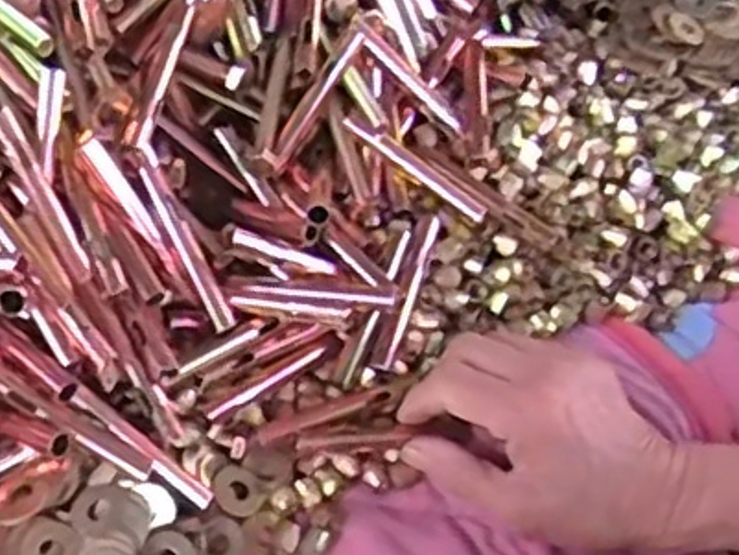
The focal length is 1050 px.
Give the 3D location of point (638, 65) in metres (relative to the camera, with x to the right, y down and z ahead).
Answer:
(0.165, -0.130, 0.665)

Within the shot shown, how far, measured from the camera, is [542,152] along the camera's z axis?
1.871ft

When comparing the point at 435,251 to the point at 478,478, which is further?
the point at 435,251

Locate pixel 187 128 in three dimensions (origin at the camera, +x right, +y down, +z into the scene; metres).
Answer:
(-0.095, -0.077, 0.550)

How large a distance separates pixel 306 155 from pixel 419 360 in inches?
4.82

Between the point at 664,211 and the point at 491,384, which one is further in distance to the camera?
the point at 664,211

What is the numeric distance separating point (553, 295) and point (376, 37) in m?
0.16

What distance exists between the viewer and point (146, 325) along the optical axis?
461 mm

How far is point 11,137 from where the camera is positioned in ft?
1.49

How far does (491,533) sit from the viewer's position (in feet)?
1.57

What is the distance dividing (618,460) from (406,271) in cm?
14.4

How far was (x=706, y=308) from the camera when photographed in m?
0.58

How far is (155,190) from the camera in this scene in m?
0.49

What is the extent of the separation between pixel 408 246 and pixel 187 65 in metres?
0.15

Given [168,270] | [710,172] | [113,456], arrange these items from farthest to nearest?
[710,172]
[168,270]
[113,456]

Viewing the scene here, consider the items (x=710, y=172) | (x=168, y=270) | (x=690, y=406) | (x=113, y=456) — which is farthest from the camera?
(x=710, y=172)

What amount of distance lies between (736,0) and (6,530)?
54.9 centimetres

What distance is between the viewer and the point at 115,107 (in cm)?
49.7

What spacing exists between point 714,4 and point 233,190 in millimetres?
342

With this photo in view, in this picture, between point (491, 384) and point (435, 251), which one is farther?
point (435, 251)

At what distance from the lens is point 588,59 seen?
67.5cm

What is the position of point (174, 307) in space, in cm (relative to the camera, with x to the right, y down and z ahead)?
(-9.2, 1.4, 49.4)

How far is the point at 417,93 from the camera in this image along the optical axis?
0.56 m
